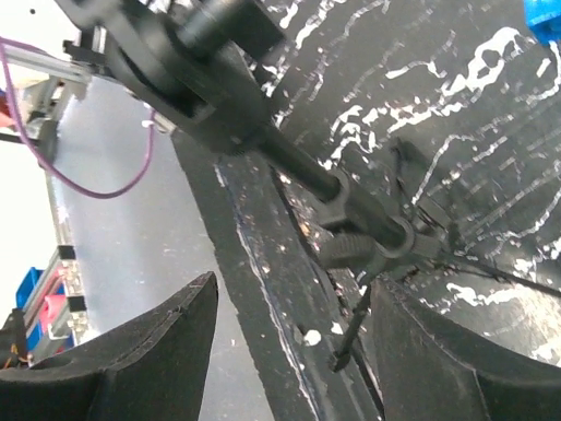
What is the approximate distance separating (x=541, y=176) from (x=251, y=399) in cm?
34.1

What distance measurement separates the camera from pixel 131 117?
0.681 metres

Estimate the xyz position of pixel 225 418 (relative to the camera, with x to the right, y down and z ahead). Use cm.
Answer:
(-6.1, 23.0, 46.7)

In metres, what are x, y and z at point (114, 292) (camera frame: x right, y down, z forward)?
(-0.266, 0.132, 0.690)

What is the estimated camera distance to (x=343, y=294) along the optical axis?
0.370 m

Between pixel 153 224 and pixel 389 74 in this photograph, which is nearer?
pixel 389 74

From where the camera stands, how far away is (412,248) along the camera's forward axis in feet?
0.658

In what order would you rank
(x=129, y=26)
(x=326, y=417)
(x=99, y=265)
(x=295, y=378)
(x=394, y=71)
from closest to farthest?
1. (x=129, y=26)
2. (x=394, y=71)
3. (x=326, y=417)
4. (x=295, y=378)
5. (x=99, y=265)

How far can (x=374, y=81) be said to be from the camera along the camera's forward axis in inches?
14.09

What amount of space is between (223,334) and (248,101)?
1.345ft

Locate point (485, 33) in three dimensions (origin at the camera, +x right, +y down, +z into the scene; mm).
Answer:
(142, -123, 295)

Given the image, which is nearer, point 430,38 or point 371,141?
point 430,38

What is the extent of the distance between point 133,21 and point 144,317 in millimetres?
66

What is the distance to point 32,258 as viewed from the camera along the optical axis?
2.111 metres

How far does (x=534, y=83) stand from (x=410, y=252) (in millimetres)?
158

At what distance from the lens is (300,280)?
406 mm

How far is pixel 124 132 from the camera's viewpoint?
2.286 feet

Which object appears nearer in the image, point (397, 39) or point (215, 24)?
point (215, 24)

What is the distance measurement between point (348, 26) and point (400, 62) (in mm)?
70

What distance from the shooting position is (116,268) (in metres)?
0.688

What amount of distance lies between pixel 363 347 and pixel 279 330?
95 millimetres

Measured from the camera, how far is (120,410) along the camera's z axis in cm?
6.8

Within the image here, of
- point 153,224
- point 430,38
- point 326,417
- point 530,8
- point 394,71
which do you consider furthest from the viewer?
point 153,224
